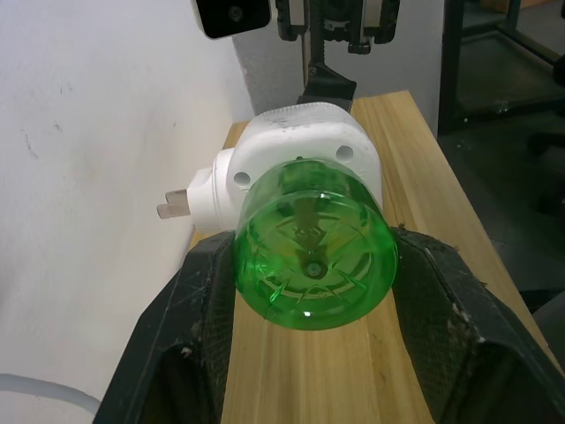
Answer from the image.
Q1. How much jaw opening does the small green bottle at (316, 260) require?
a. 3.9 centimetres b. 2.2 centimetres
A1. a

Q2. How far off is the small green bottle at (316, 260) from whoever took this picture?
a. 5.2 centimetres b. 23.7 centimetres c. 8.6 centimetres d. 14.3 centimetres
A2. c

